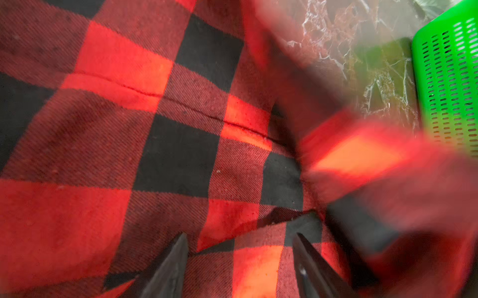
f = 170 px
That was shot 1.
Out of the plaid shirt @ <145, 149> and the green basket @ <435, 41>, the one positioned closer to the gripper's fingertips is the plaid shirt.
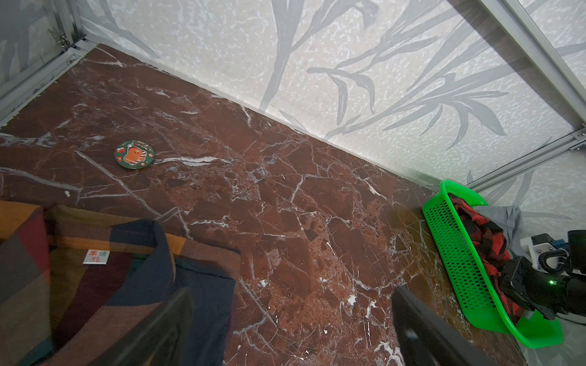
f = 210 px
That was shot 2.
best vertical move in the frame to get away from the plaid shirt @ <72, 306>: up
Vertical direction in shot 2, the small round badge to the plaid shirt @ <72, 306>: down.
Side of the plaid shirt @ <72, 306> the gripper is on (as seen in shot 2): right
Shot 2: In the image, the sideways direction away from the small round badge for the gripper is right.
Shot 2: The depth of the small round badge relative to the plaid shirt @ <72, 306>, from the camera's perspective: farther.
